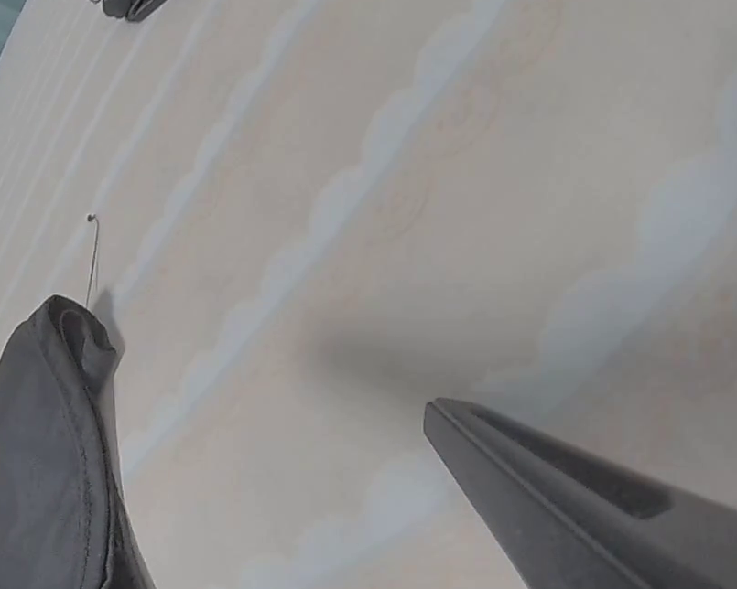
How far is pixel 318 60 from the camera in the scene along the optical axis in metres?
0.16

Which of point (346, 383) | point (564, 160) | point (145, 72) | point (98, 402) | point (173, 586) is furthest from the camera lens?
point (145, 72)

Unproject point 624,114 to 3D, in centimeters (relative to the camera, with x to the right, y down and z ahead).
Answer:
(5.9, -3.6, 10.1)

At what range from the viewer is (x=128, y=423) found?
19.8cm

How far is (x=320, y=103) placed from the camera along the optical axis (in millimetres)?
158

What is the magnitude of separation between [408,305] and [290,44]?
11.6 cm

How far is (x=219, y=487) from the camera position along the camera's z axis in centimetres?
15.8

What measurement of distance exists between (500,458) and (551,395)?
2.6 cm

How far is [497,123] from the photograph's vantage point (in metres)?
0.12

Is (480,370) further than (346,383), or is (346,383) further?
(346,383)

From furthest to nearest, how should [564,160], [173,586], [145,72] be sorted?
1. [145,72]
2. [173,586]
3. [564,160]

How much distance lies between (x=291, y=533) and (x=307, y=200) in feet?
0.34

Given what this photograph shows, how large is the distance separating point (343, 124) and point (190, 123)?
10.0 centimetres

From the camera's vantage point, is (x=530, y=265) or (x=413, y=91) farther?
(x=413, y=91)

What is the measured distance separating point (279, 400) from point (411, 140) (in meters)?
0.09

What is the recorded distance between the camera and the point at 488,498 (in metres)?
0.09

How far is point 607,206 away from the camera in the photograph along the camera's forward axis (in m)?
0.10

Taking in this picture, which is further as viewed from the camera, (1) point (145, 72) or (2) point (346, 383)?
(1) point (145, 72)

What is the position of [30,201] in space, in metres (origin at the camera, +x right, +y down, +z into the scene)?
(-0.306, -0.075, 0.355)

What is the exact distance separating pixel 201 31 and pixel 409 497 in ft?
0.76

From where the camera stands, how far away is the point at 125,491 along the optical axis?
7.49 inches

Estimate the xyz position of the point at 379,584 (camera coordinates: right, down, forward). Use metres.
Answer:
(0.007, 0.073, 0.119)

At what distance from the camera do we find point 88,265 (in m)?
0.25
